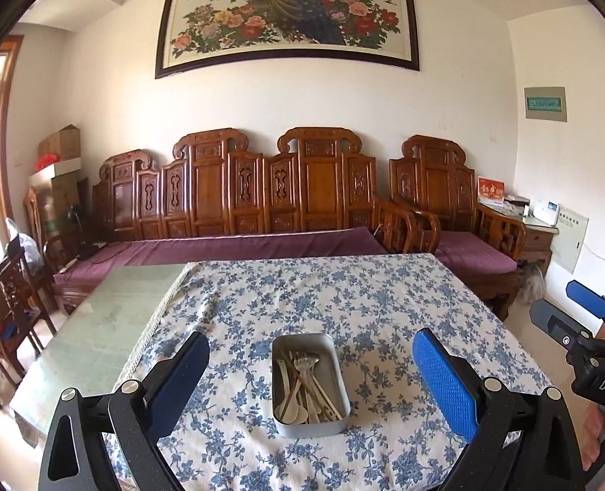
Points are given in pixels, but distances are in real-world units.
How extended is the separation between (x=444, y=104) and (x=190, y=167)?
5.960 feet

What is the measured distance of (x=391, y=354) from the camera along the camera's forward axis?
0.499 metres

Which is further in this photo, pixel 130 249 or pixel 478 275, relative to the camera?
pixel 130 249

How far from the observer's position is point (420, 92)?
1396 millimetres

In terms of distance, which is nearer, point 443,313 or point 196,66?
point 443,313

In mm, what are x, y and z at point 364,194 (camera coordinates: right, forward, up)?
(389, 1559, 328)

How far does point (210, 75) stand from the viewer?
4.360ft

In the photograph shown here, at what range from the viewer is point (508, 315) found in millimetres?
1241

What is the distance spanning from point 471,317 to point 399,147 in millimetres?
1305

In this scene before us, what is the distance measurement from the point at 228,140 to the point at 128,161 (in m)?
0.793

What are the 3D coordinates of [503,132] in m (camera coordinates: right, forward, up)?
(1.639, 1.454, 0.977)

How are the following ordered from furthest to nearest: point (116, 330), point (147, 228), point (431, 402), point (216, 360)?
point (147, 228), point (116, 330), point (216, 360), point (431, 402)

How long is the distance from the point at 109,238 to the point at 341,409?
1977mm

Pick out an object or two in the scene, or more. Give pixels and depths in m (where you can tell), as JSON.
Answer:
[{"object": "carved wooden bench", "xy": [246, 203], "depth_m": 1.547}, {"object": "peacock painting", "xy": [287, 22]}]

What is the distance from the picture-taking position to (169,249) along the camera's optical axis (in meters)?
1.371

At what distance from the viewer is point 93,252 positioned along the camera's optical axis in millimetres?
1348

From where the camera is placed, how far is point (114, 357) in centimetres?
45.7

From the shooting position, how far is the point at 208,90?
1369 mm
